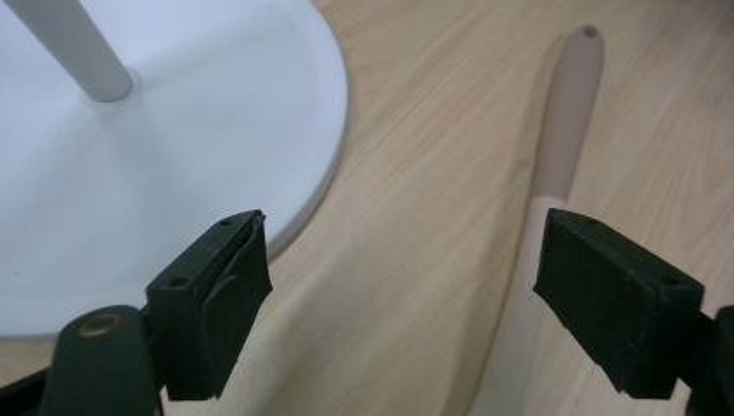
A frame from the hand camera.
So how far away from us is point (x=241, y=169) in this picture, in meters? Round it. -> 0.15 m
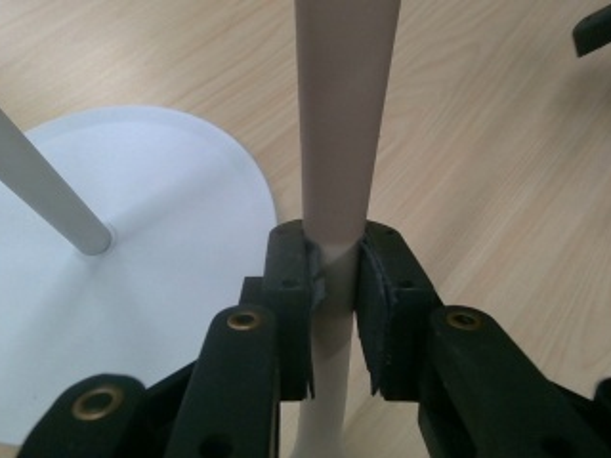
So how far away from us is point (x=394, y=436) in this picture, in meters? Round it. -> 0.19 m
